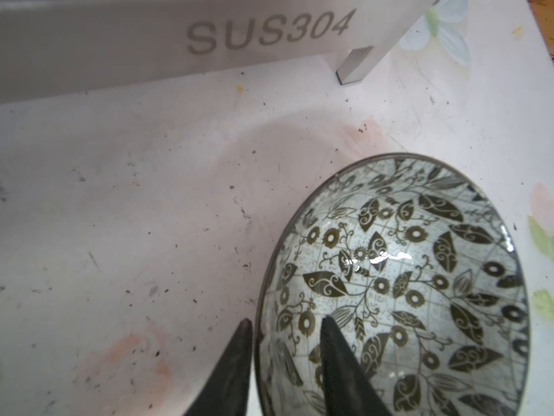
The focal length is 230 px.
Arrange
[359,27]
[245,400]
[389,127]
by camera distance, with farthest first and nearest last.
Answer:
[389,127], [359,27], [245,400]

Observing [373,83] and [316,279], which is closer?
[316,279]

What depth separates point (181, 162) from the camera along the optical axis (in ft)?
0.401

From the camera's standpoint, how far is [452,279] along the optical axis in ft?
0.373

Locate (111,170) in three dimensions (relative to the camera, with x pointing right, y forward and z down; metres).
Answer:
(-0.078, 0.113, -0.017)

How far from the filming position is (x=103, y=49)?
0.220 feet

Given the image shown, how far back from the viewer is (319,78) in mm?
151

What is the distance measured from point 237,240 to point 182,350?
0.174 ft

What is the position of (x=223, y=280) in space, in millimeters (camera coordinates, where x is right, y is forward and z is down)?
(-27, 122, 34)

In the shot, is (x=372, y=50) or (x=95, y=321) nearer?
(x=95, y=321)

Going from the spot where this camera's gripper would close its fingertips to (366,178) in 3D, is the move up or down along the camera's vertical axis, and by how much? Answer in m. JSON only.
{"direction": "up", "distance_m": 0.060}

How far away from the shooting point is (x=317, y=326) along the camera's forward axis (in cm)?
12.0

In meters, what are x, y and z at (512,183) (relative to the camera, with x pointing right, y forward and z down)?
(0.211, 0.197, -0.020)

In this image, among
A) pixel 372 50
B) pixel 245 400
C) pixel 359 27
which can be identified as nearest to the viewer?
pixel 245 400

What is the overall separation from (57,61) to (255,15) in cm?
5.7

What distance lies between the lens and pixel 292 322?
111mm

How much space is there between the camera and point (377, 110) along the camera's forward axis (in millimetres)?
163

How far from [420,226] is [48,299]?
0.172 meters

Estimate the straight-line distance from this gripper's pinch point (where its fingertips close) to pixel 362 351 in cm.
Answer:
5.3

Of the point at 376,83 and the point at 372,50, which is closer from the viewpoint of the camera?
the point at 372,50

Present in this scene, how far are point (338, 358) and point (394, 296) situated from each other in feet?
0.237

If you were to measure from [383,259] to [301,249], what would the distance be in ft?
0.165

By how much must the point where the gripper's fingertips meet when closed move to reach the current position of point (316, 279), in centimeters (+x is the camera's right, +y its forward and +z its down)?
(1.7, 2.5, -1.3)

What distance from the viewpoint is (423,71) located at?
0.181m

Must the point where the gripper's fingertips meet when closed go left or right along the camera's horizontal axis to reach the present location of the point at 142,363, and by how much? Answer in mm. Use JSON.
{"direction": "left", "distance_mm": 63}

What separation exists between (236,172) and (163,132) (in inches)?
1.60

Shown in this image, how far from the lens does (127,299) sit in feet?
0.359
